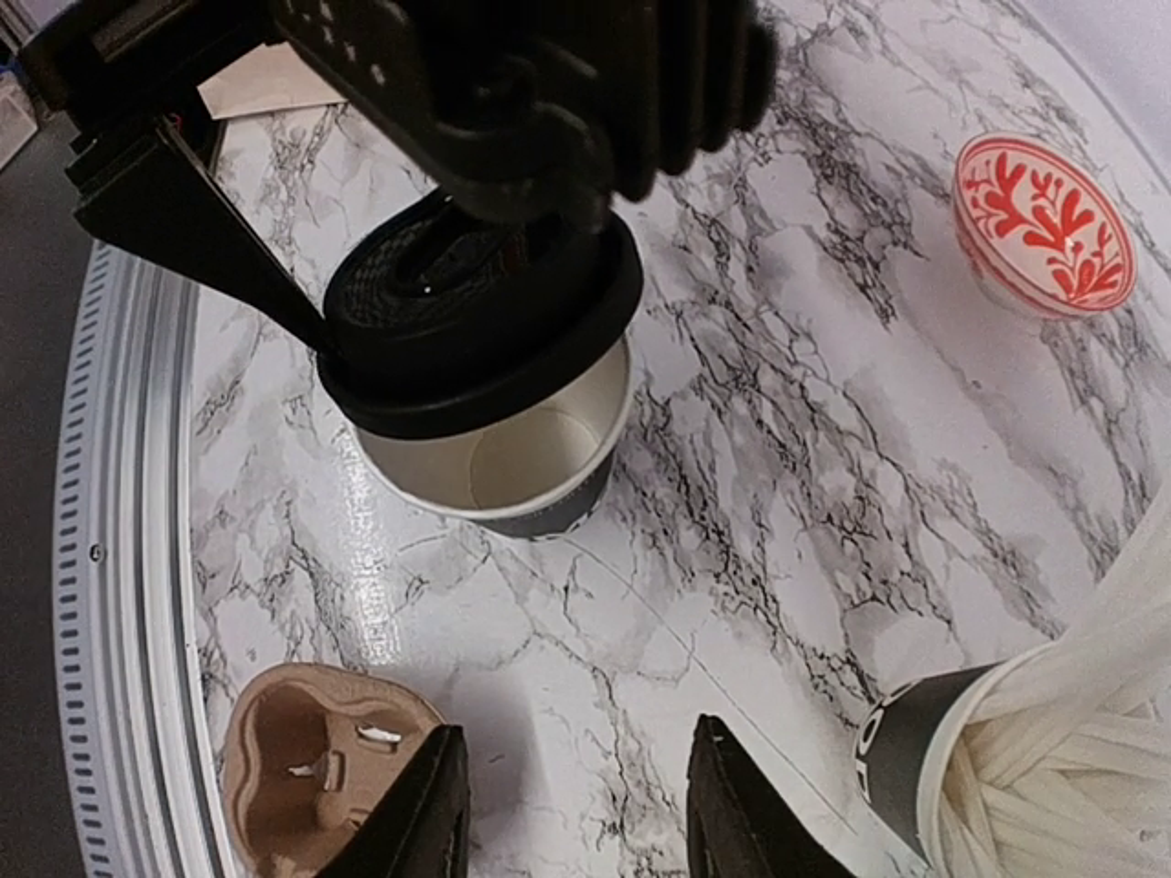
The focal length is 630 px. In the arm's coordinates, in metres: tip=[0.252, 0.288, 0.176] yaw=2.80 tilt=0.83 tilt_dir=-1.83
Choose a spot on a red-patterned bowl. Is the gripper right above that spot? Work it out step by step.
Red-patterned bowl: at (1047, 242)
Going straight down, the gripper lands at: (612, 701)
Offset right in the image ≈ 0.263 m
Offset up in the image ≈ 0.215 m
Image right, in the arm's axes = (cos(yaw), sin(yaw)) = (cos(2.80), sin(2.80)) = (-0.942, 0.335)
Image up, in the arm's axes = (-sin(yaw), cos(yaw)) = (-0.335, -0.942)
Move = offset right × image right + offset up × image up = 0.263 × (-0.942, 0.335) + 0.215 × (-0.335, -0.942) = (-0.320, -0.114) m
New position = tip + move = (0.252, 0.288) + (-0.320, -0.114) = (-0.068, 0.174) m
Length of the move = √((-0.320)² + (-0.114)²) = 0.340 m
Lined up (within 0.02 m)? 0.340 ≥ 0.02, so no
